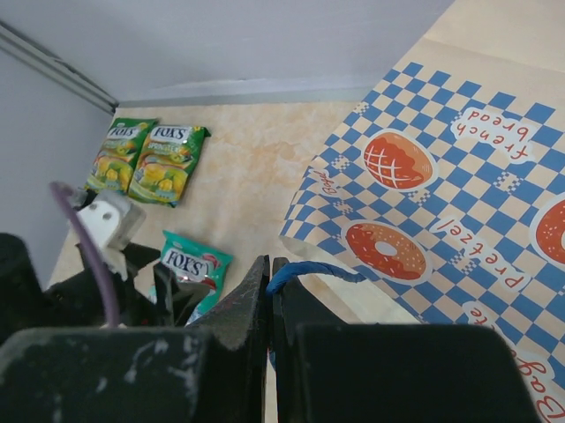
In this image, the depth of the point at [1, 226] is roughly 0.656 m.
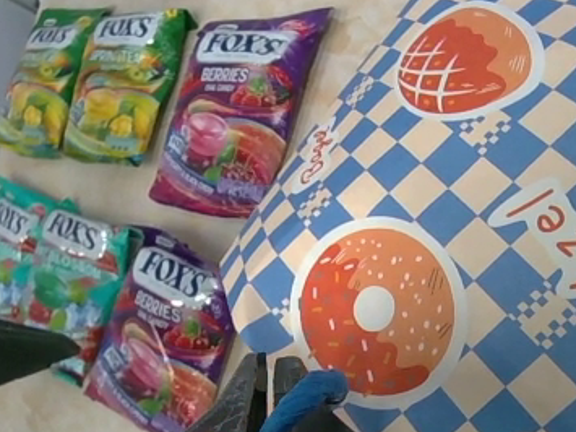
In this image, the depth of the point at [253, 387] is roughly 0.111 m.
